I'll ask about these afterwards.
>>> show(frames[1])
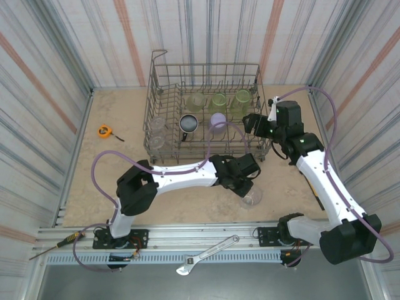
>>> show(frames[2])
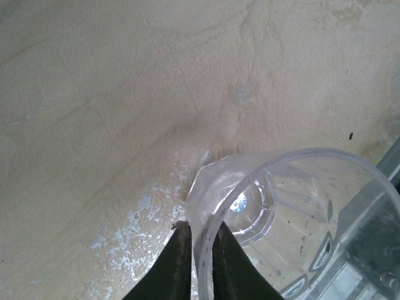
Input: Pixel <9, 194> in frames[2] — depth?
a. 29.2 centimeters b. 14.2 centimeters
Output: b
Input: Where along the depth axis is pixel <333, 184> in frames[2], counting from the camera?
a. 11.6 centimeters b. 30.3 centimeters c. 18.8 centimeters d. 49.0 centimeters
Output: c
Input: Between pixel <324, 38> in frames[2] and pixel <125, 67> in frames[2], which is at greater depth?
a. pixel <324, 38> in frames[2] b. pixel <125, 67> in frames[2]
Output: a
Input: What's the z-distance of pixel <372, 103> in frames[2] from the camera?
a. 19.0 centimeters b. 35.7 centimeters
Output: a
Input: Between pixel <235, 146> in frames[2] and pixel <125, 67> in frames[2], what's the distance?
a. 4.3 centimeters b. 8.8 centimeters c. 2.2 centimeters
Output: b
